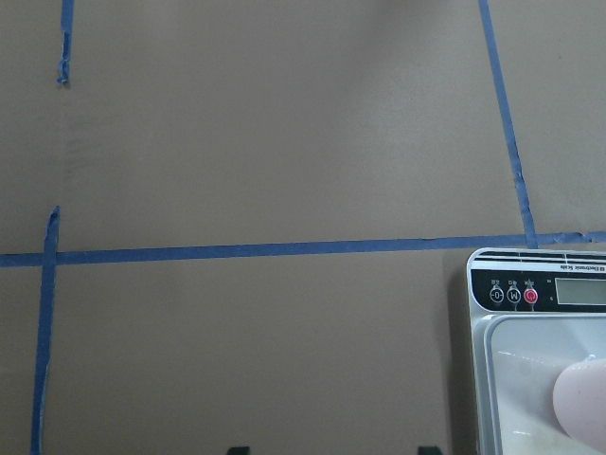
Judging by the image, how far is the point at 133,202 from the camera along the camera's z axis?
0.356 meters

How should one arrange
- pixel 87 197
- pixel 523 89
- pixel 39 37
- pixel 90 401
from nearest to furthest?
pixel 90 401 → pixel 87 197 → pixel 39 37 → pixel 523 89

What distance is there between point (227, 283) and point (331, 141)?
0.154 meters

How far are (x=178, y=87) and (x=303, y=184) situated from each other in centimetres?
13.8

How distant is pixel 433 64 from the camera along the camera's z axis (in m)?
0.423

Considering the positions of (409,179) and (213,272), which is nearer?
(213,272)

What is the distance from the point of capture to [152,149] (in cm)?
36.8

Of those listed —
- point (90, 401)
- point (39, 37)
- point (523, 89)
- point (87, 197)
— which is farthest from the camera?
point (523, 89)

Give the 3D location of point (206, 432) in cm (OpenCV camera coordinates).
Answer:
(-7.1, 14.8, 32.2)

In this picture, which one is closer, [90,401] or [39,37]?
[90,401]

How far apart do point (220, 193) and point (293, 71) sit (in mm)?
134

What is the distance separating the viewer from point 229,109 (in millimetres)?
385

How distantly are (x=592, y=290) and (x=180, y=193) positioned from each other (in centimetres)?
35.1

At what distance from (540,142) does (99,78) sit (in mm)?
404

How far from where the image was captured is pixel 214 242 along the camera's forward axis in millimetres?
356

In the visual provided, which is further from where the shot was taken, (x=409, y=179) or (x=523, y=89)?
(x=523, y=89)

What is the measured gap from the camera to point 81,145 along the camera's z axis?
1.185 ft

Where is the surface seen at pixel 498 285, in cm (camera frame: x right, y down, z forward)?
(15.7, 4.5, 35.6)

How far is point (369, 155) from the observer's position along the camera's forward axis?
392mm

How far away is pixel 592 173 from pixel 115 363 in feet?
1.475

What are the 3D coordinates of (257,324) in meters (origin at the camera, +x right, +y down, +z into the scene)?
(-0.036, 0.074, 0.345)

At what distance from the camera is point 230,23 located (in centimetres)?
40.6

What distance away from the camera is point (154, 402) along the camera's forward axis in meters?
0.323
